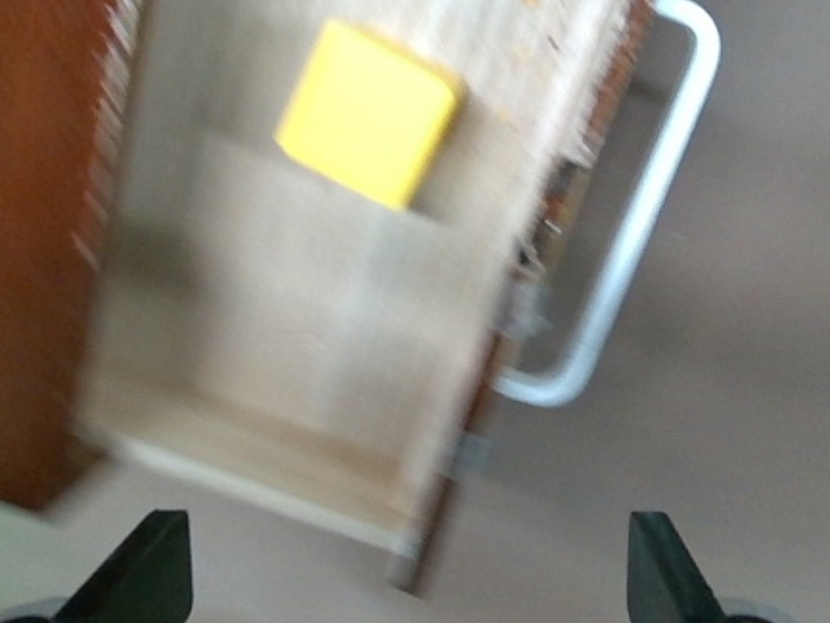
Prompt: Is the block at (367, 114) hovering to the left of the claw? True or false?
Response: True

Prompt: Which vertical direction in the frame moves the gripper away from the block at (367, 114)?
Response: Down

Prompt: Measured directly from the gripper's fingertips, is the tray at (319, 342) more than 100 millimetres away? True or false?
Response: True

